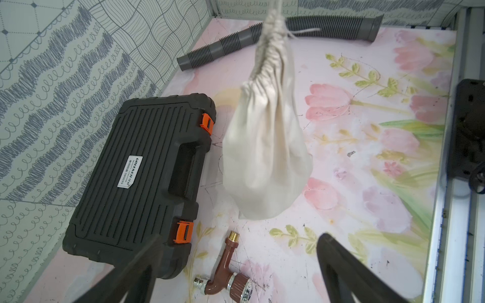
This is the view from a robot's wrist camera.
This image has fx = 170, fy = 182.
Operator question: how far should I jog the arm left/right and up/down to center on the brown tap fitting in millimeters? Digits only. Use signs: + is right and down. (-10, 234)
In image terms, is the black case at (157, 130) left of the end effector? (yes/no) Yes
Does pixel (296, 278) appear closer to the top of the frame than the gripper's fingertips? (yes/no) No
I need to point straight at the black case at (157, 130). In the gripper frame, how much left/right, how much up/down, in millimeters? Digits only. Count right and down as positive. (-196, 63)
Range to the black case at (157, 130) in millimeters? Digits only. 409
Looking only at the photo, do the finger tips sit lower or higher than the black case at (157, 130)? Lower
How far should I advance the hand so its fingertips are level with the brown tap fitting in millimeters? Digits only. 100
